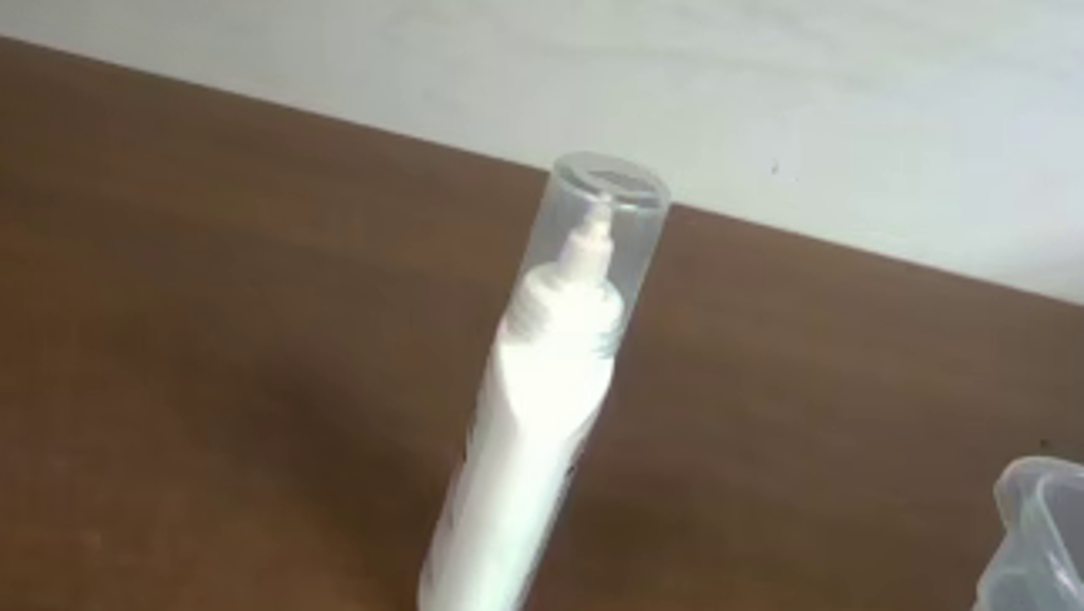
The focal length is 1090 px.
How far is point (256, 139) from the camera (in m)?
0.58
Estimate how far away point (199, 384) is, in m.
0.39
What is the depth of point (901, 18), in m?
0.57
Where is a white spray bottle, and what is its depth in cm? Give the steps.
Pixel: (605, 203)
Edge pixels: (481, 390), (590, 426)
Span in the image = sqrt((590 - 481)^2 + (426 - 390)^2) = 115 px
Actual span ≈ 2.8 cm
Depth = focal length * actual span / span in the image = 1090 * 2.8 / 115 = 26.5 cm
